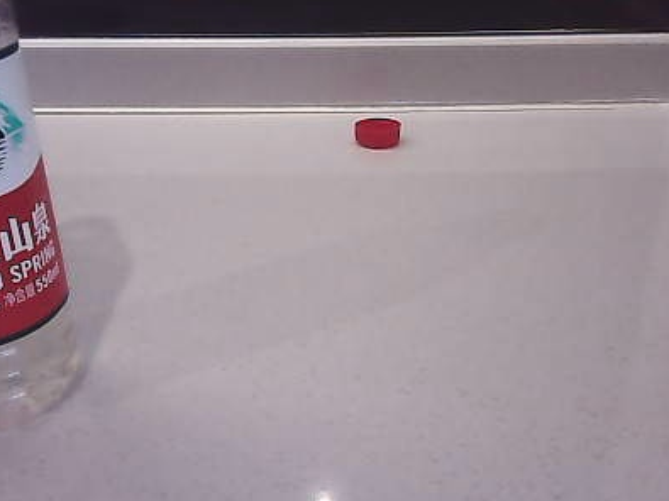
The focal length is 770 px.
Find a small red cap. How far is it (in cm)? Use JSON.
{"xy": [378, 132], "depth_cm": 54.6}
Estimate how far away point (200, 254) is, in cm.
40.1
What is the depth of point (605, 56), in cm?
62.2
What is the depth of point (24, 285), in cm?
25.8
